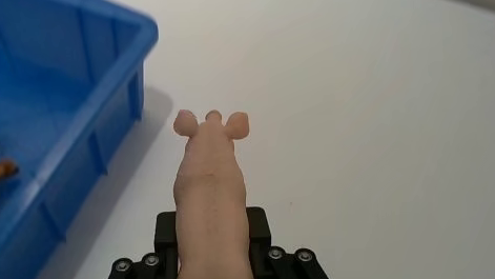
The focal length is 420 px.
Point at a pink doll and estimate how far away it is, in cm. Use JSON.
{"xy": [210, 197], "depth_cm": 15.4}
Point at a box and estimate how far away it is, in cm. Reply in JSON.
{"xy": [132, 35], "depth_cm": 25.0}
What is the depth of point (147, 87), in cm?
31.1
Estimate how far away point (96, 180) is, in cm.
25.8
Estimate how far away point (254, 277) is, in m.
0.142
